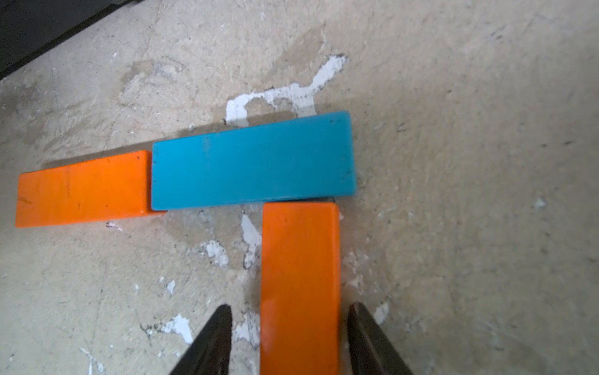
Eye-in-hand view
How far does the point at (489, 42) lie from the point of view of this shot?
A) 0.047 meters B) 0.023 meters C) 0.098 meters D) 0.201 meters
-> C)
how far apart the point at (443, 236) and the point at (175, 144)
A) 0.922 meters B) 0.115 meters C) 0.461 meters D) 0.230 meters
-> B)
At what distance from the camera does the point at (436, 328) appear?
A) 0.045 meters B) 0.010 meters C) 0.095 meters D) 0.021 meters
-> C)
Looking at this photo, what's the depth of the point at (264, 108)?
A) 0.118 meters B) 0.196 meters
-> A)
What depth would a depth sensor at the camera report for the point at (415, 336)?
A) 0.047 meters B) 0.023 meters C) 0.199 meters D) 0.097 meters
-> D)
